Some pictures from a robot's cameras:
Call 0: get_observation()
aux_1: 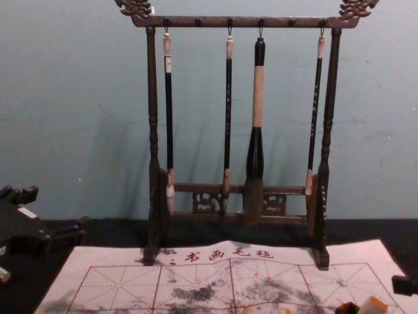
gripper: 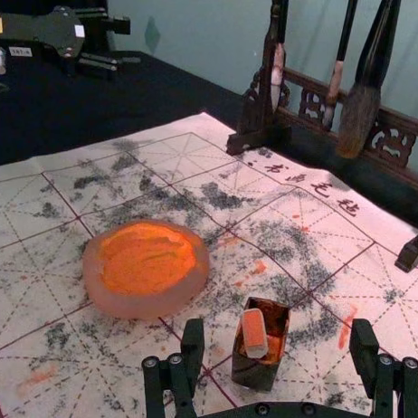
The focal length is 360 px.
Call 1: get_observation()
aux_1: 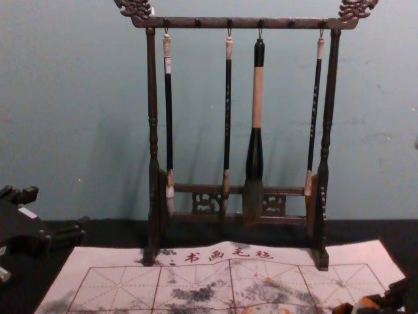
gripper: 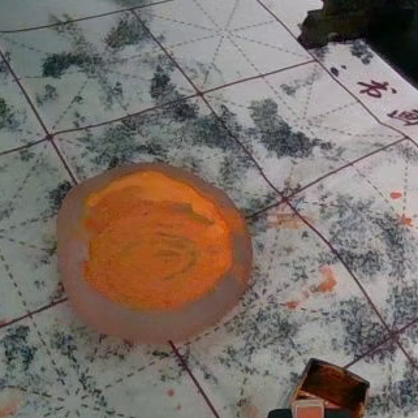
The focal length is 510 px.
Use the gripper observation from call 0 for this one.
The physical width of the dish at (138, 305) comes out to 9.3 centimetres.
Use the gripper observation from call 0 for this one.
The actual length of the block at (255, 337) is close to 2.5 centimetres.
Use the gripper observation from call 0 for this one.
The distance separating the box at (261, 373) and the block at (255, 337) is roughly 3.5 centimetres.
